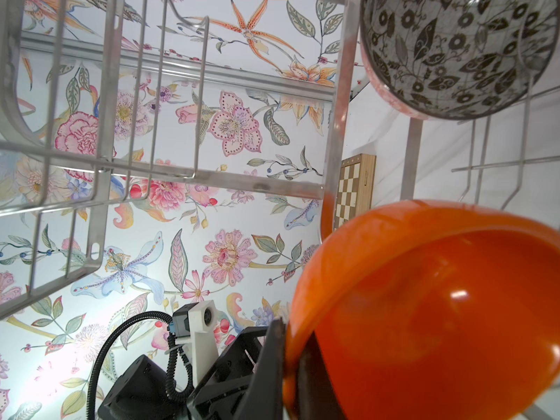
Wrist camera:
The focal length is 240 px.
<question>Which sits closer to the camera, point (264, 230) or point (154, 405), in this frame?</question>
<answer>point (154, 405)</answer>
<question>Looking at this photo, what's the depth of point (135, 334)? [inches]</question>
<answer>26.6</answer>
<question>How distant is point (264, 230) from point (135, 334)? [inches]</question>
<answer>17.5</answer>
<question>Depth estimate for point (505, 351), please. [inches]</question>
<answer>4.0</answer>
<question>Please estimate how far point (505, 351) lies from point (154, 405). [inches]</question>
<answer>13.9</answer>
<question>How far is point (256, 235) from me, looking through this camera? [inches]</question>
<answer>27.1</answer>
